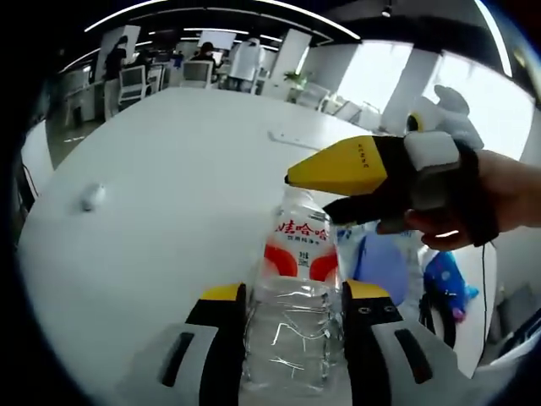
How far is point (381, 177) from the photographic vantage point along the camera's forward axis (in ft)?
0.241

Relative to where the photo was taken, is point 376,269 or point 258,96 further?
point 258,96

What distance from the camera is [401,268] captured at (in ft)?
0.580

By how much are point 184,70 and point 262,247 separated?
2.635 meters

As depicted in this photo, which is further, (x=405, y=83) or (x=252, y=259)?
(x=405, y=83)

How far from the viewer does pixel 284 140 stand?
0.365 m

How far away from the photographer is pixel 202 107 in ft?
1.323

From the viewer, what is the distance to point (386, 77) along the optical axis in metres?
2.329

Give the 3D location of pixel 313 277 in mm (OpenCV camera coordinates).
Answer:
(13, 37, 89)

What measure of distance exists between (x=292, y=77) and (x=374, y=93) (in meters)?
1.628

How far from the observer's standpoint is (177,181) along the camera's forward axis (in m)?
0.180

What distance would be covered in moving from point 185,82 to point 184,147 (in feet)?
7.973

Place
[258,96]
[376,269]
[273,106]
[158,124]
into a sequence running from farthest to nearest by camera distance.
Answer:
1. [258,96]
2. [273,106]
3. [158,124]
4. [376,269]

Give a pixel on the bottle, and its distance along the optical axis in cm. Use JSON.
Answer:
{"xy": [296, 288], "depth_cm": 8.6}

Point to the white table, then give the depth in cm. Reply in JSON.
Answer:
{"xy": [177, 169], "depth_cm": 19.5}

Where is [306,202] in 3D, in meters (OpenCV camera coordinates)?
(0.014, -0.004, 0.130)

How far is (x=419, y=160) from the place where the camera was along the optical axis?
0.210ft

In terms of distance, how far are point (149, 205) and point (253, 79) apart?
279.4cm

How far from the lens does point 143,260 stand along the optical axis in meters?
0.104
